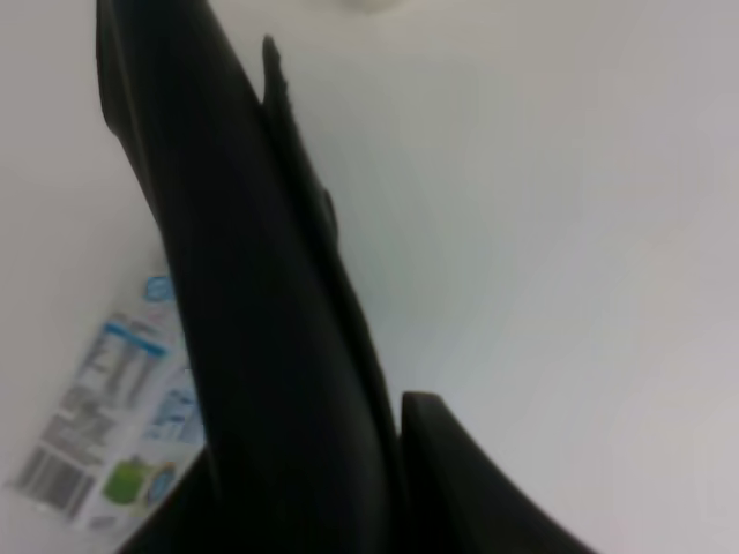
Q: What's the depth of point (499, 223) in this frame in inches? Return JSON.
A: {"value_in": 14.2}
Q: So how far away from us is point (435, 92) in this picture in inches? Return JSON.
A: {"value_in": 15.2}
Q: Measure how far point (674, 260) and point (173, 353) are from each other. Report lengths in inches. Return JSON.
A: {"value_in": 9.3}
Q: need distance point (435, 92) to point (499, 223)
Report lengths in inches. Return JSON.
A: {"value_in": 3.3}
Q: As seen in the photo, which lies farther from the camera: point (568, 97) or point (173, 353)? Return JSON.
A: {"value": "point (568, 97)"}
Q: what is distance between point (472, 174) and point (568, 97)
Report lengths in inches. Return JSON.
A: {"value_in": 2.6}
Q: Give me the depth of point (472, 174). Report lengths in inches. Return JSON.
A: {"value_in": 14.5}
